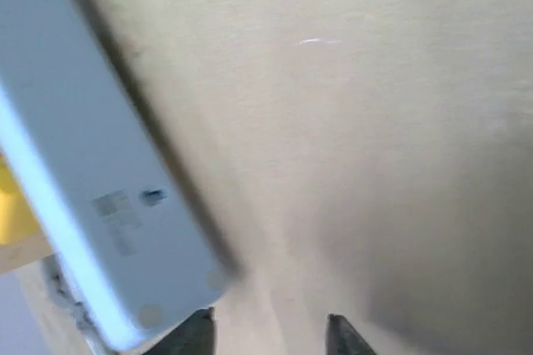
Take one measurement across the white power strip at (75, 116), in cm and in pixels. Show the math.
Actual size: about 4.7 cm
Edges: (5, 155), (123, 91)
Apparent size = sqrt((123 - 5)^2 + (155 - 91)^2) = 134 px
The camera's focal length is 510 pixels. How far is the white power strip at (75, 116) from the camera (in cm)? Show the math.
Depth = focal length * actual size / apparent size = 510 * 4.7 / 134 = 17.9 cm
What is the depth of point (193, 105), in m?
0.17
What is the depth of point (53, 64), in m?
0.18
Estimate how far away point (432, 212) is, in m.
0.12
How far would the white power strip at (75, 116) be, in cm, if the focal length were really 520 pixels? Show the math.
Depth = focal length * actual size / apparent size = 520 * 4.7 / 134 = 18.2 cm
